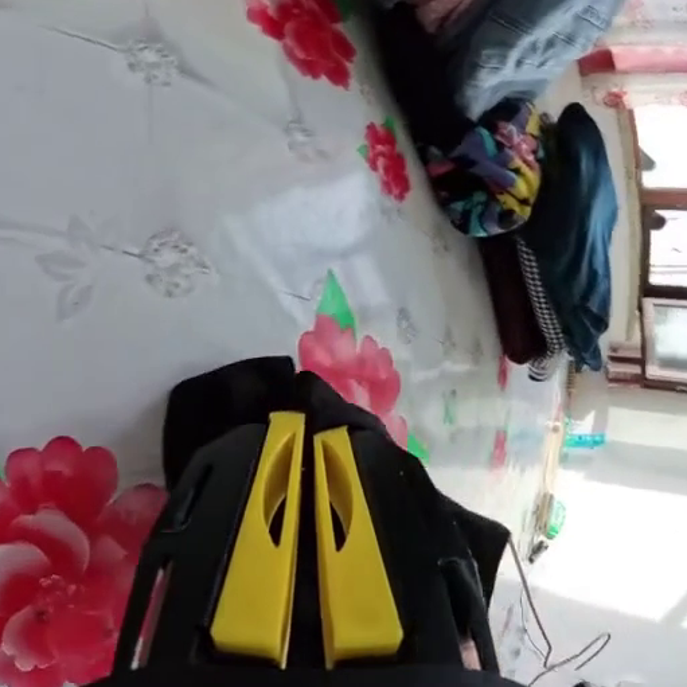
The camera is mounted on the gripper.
the surface at <144, 382> range from camera ... 165 mm.
the surface at <116, 135> distance from lens ... 154 mm.
dist the surface at <104, 214> to the surface at <418, 416> ... 333 mm.
